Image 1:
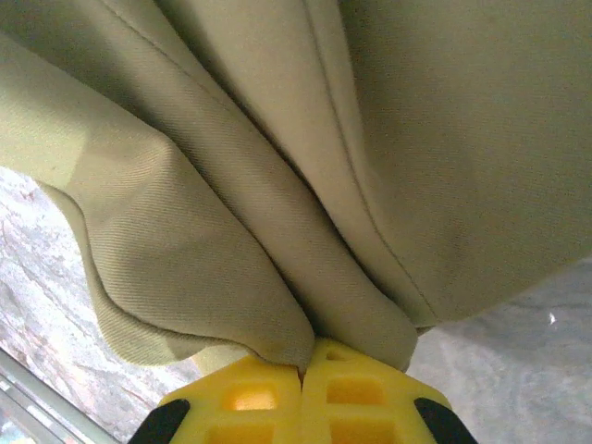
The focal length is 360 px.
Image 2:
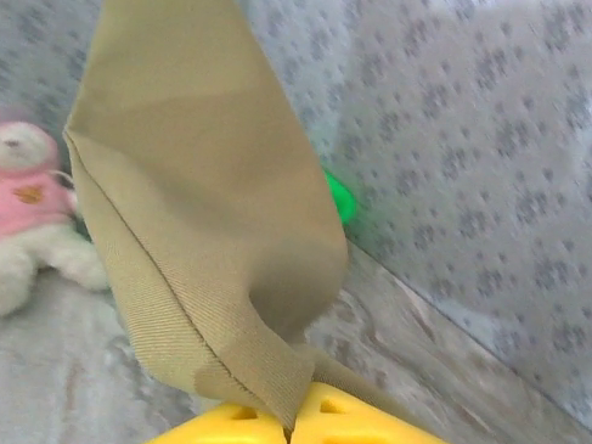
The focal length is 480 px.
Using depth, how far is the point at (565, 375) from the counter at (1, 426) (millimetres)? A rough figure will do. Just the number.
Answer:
681
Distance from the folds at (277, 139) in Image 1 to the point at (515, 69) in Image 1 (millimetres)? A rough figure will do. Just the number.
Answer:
49
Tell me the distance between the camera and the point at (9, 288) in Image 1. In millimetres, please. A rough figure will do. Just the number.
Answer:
237
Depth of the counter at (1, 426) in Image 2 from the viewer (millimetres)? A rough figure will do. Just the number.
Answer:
502
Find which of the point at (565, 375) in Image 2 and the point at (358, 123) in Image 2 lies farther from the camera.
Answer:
point at (358, 123) in Image 2
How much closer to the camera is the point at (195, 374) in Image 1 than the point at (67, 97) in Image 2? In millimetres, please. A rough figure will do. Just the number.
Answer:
592
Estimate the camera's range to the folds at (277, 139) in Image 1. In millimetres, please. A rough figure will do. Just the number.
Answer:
81
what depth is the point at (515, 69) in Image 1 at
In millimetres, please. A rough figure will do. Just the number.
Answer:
69
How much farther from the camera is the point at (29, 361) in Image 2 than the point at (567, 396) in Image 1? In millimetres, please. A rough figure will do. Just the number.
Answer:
481
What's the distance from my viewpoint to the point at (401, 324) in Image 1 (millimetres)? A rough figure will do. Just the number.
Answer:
86
